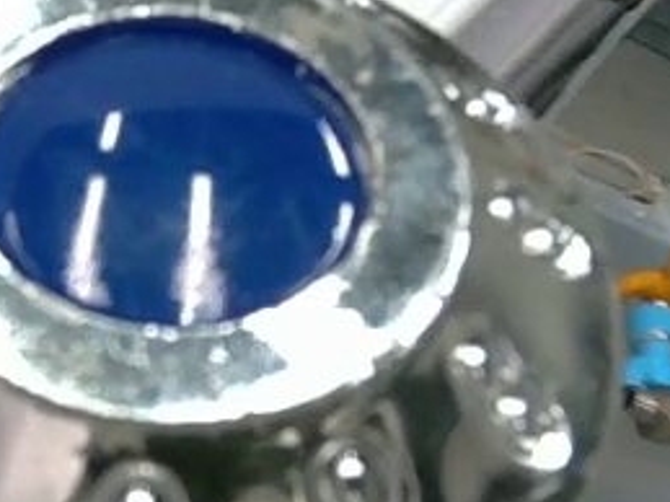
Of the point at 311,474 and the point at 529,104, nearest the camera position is the point at 311,474.
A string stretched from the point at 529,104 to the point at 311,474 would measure 822 mm.
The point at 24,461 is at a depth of 55 mm.
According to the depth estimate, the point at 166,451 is 55 mm from the camera.
